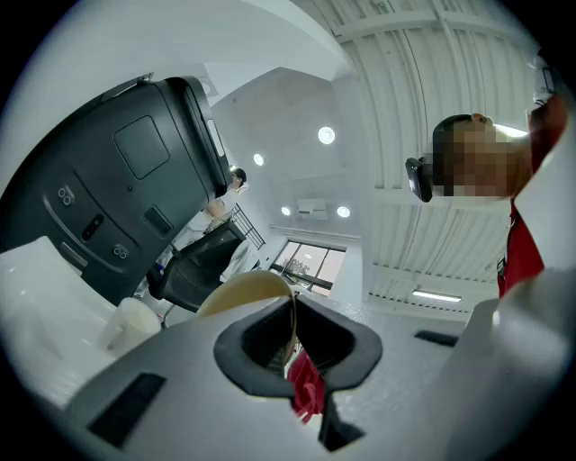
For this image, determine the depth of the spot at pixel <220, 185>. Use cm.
52.4 cm

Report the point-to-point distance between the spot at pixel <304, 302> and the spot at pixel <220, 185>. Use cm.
58.0 cm

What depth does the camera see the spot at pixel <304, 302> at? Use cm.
9.1 cm

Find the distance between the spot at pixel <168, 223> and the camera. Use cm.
39.6 cm

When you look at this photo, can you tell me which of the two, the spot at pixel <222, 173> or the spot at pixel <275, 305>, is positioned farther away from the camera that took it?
the spot at pixel <222, 173>

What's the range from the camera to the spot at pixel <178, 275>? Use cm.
63.0 cm

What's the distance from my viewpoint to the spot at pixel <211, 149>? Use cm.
39.2 cm

